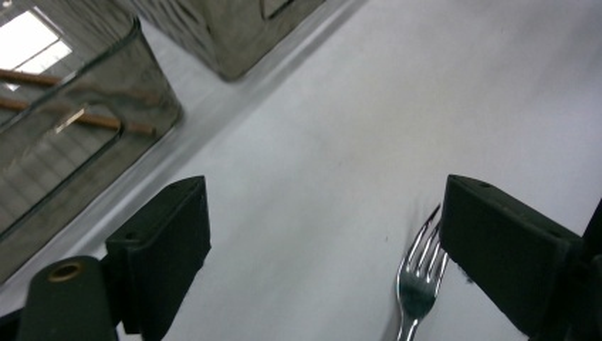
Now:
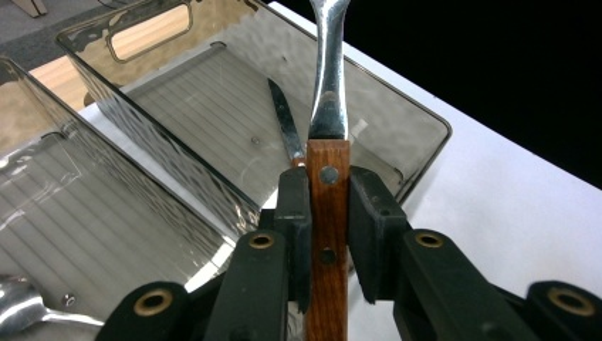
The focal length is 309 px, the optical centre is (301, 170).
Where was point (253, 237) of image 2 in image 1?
on the gripper
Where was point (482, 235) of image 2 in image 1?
out of view
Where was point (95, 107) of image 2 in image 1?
out of view
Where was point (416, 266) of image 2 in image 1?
on the gripper
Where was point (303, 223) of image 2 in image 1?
on the gripper
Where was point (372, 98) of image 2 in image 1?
out of view
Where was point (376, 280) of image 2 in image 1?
on the gripper
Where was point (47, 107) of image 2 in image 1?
out of view
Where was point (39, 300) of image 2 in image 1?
out of view
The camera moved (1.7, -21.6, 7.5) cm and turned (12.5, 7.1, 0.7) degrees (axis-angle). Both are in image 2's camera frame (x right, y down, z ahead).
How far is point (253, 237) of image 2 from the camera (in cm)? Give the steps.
In image 1: it moves with the camera, so can't triangulate
Depth by eye ≈ 6.9 cm
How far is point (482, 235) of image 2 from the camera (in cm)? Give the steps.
In image 1: out of view, so can't triangulate
Depth by eye ≈ 27.6 cm
